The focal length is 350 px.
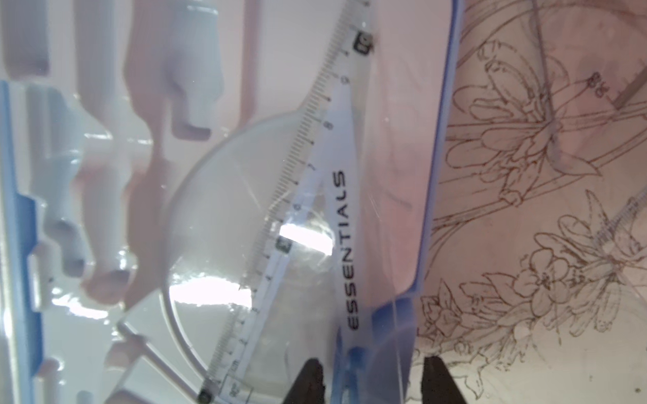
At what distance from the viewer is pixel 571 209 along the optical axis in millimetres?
102

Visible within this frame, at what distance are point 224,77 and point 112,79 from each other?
2.7 cm

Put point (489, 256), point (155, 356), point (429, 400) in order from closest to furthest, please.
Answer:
point (429, 400)
point (489, 256)
point (155, 356)

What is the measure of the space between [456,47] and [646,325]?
0.11 meters

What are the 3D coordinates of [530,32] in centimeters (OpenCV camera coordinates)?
(6.0, -4.6, 9.0)

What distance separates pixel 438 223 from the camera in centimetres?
10.5

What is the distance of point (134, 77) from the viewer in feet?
0.31

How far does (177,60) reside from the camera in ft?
0.30

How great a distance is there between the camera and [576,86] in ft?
0.30

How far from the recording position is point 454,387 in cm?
8.0

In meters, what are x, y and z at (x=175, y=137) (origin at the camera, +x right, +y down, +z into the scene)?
(-0.039, -0.017, 0.100)

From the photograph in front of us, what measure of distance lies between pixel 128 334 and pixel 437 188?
111 millimetres

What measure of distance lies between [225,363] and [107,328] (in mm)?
39

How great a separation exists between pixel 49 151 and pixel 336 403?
0.361 ft

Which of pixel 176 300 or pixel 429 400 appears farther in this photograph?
pixel 176 300

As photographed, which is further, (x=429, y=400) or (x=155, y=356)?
(x=155, y=356)

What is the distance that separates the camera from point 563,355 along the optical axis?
0.12m

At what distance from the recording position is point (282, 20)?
8.9cm

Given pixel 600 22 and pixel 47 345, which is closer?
pixel 600 22

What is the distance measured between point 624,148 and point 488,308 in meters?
0.07

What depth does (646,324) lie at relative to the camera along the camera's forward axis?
4.34 inches

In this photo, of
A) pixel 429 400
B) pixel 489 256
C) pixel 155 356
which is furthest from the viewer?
pixel 155 356

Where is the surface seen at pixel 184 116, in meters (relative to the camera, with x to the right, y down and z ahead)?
(-0.036, -0.022, 0.098)
